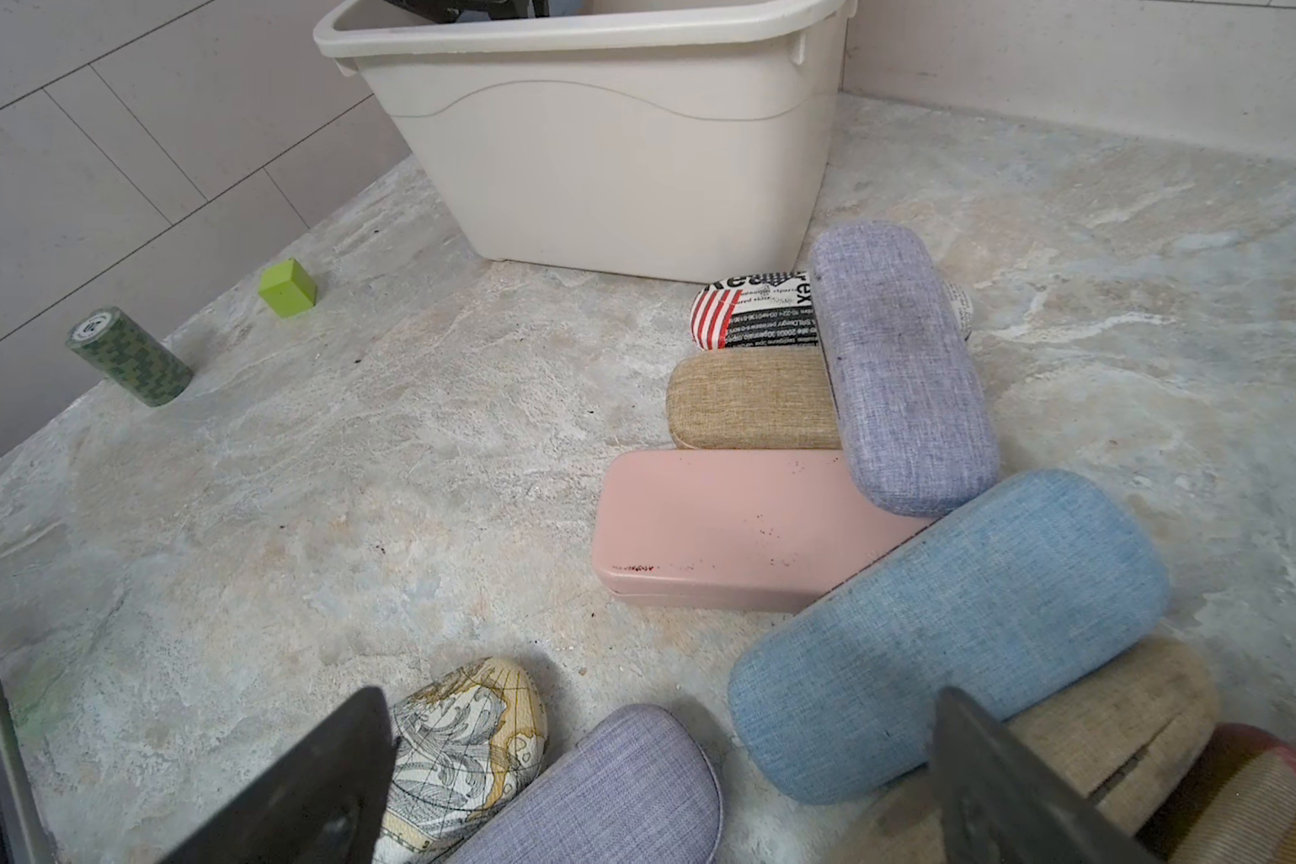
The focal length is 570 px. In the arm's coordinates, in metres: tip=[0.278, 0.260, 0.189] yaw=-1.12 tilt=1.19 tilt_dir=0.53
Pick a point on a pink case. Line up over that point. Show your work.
Pink case: at (723, 529)
Where the gripper would land: (741, 836)
Gap right in the image ≈ 0.004 m
Gap up in the image ≈ 0.108 m
Image right, in the arm's axes = (cos(yaw), sin(yaw)) = (cos(-1.12), sin(-1.12)) = (0.436, -0.900)
Image up, in the arm's axes = (-sin(yaw), cos(yaw)) = (0.900, 0.436)
Move = gap right × image right + gap up × image up = 0.004 × (0.436, -0.900) + 0.108 × (0.900, 0.436) = (0.099, 0.043) m
Target = tip + move = (0.278, 0.260) + (0.099, 0.043) = (0.377, 0.303) m
Distance to move = √(0.099² + 0.043²) = 0.108 m
Lined up before the move (within 0.02 m)? 0.108 ≥ 0.02, so no
